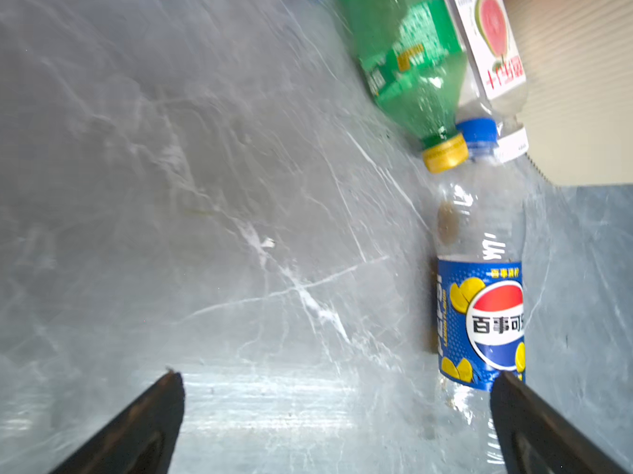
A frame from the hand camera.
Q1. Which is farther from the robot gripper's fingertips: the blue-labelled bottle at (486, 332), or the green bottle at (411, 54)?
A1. the green bottle

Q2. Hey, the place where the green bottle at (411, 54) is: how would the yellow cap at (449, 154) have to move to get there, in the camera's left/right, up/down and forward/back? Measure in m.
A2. left 0.031 m / up 0.051 m / back 0.026 m

